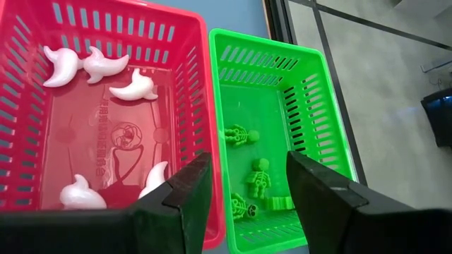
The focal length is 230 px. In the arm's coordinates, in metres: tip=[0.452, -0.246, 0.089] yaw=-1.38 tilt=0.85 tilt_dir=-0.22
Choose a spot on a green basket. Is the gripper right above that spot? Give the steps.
Green basket: pixel (318, 112)
Going straight down, the gripper lands at: (222, 176)
Offset right in the image ≈ 0.097 m
Offset up in the image ≈ 0.067 m
Image right, in the arm's axes = (cos(yaw), sin(yaw)) = (cos(-1.38), sin(-1.38)) = (0.190, -0.982)
Image up, in the arm's axes = (-sin(yaw), cos(yaw)) = (0.982, 0.190)
Move = offset right · image right + offset up · image up = 0.097 · (0.190, -0.982) + 0.067 · (0.982, 0.190) = (0.084, -0.083) m
Target = tip + move = (0.452, -0.246) + (0.084, -0.083) = (0.536, -0.329) m
Length of the move = √(0.084² + (-0.083)²) = 0.118 m
Lined up (within 0.02 m)? 0.118 ≥ 0.02, so no
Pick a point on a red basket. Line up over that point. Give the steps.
Red basket: pixel (29, 106)
Going straight down, the gripper lands at: (222, 176)
Offset right in the image ≈ -0.112 m
Offset up in the image ≈ 0.039 m
Image right, in the arm's axes = (cos(yaw), sin(yaw)) = (cos(-1.38), sin(-1.38)) = (0.190, -0.982)
Image up, in the arm's axes = (-sin(yaw), cos(yaw)) = (0.982, 0.190)
Move = offset right · image right + offset up · image up = -0.112 · (0.190, -0.982) + 0.039 · (0.982, 0.190) = (0.017, 0.117) m
Target = tip + move = (0.452, -0.246) + (0.017, 0.117) = (0.469, -0.129) m
Length of the move = √(0.017² + 0.117²) = 0.118 m
Already lined up (within 0.02 m)? 0.118 ≥ 0.02, so no
